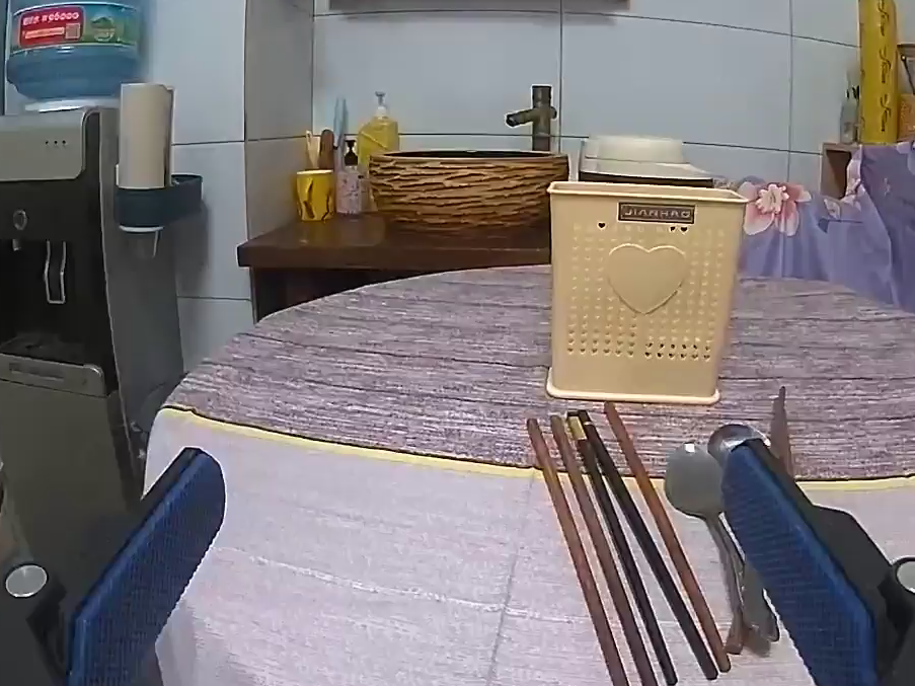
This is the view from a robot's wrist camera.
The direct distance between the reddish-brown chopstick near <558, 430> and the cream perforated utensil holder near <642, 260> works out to 129 mm.
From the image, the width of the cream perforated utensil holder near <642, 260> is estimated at 130 mm.
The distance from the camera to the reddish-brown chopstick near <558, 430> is 397 mm.
